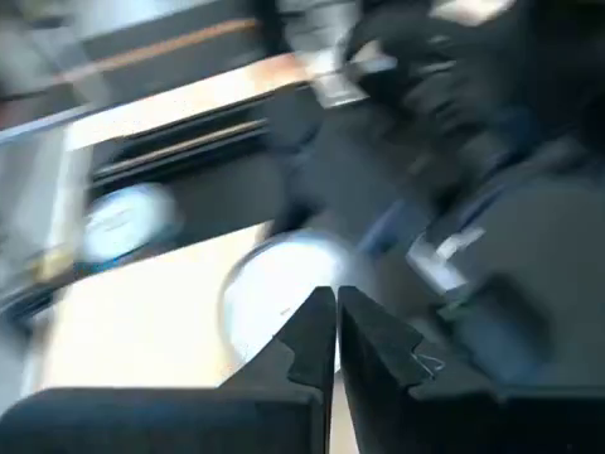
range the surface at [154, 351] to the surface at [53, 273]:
6.7 inches
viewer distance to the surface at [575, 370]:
10.3 inches
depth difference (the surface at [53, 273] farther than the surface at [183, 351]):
4.1 inches
